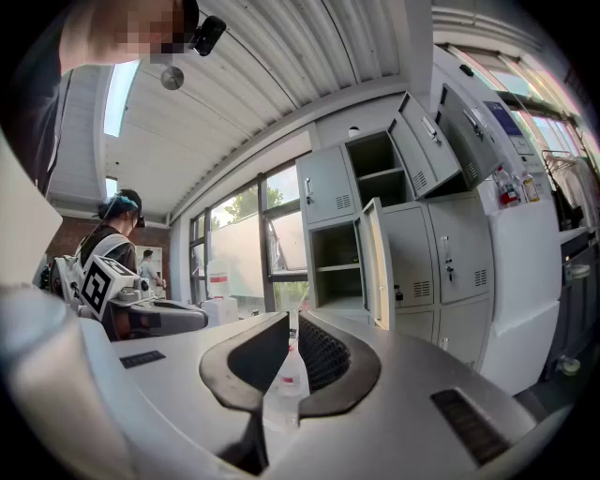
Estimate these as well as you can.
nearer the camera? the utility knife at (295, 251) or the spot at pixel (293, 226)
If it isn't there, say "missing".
missing
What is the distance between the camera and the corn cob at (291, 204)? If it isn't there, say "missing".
missing
